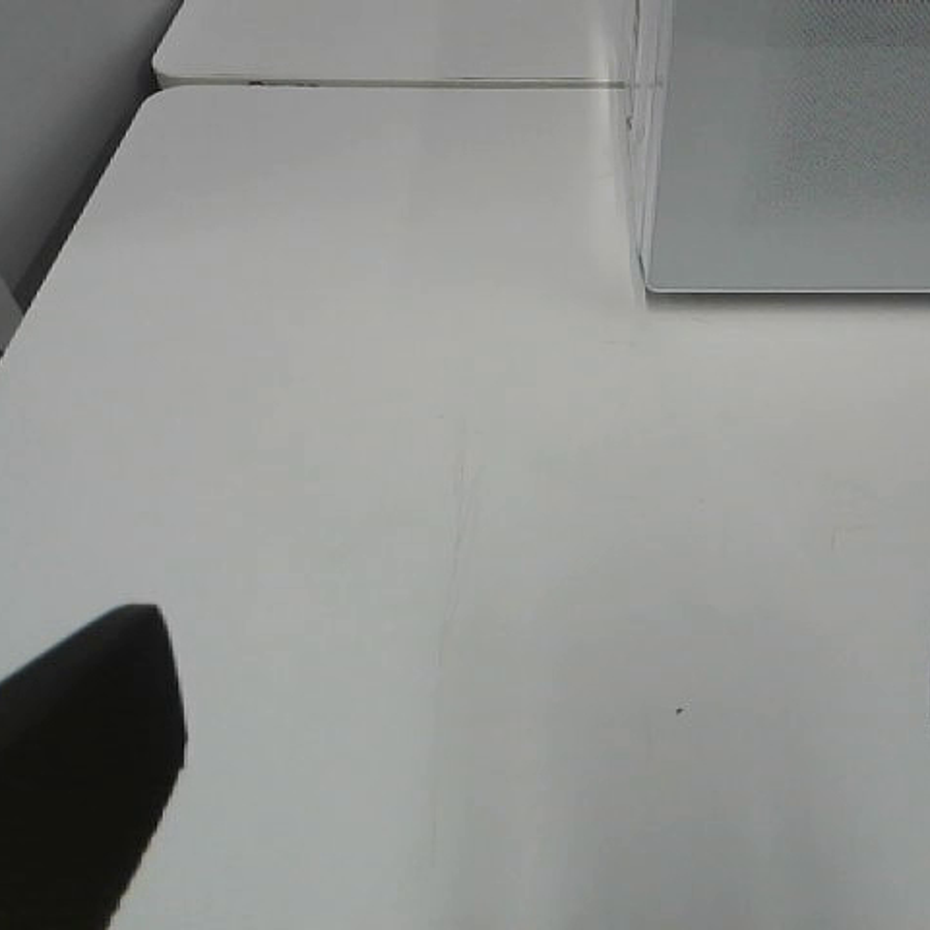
1. How should I move — left/right, up/down — so the gripper aims at the microwave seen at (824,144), in centimetres? Return JSON. Use signs: + is right and down.
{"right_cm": 12.5, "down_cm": -3.5}
2. Work out how far the microwave is from the camera's viewpoint. In centimetres, please. Return JSON.
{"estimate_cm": 44.4}
